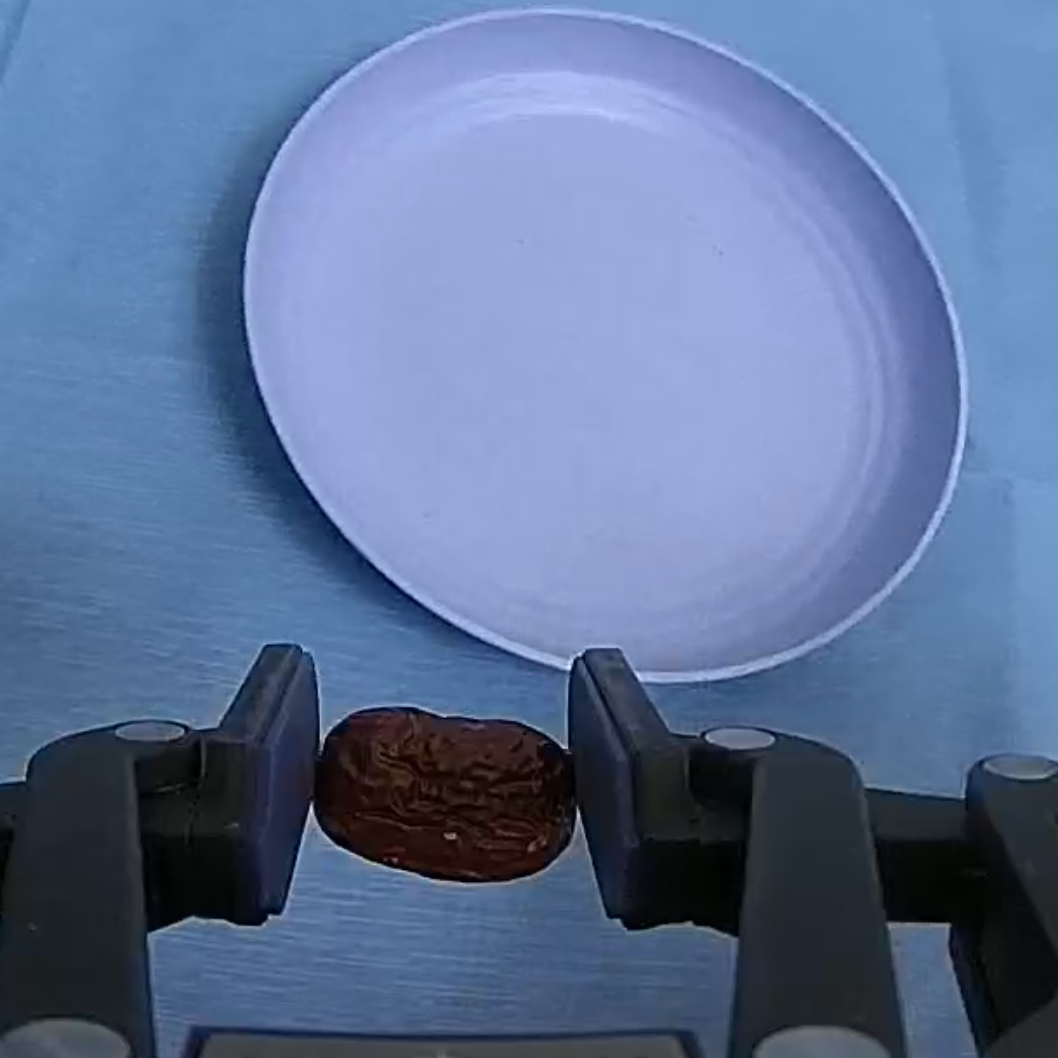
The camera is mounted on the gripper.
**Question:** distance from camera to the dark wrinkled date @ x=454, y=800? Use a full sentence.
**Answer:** Measured from the camera, the dark wrinkled date @ x=454, y=800 is 14.2 cm away.

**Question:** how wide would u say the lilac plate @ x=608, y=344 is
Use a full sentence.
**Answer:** The width across the lilac plate @ x=608, y=344 works out to 19.8 cm.

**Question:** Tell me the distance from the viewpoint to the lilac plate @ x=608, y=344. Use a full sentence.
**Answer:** From where the picture was taken, the lilac plate @ x=608, y=344 is about 34.8 cm away.

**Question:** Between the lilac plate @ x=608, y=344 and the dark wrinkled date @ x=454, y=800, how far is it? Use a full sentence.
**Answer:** The segment joining the dark wrinkled date @ x=454, y=800 and the lilac plate @ x=608, y=344 has a length of 21.7 cm.

